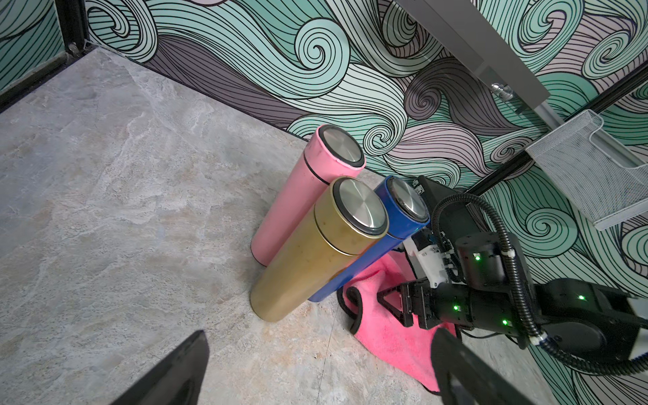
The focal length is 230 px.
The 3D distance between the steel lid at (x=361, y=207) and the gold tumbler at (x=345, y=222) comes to two centimetres.
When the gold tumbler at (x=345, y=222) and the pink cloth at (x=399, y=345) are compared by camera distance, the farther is the pink cloth.
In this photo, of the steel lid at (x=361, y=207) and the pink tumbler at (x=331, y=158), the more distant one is the pink tumbler.
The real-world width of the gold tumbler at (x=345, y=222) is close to six centimetres.
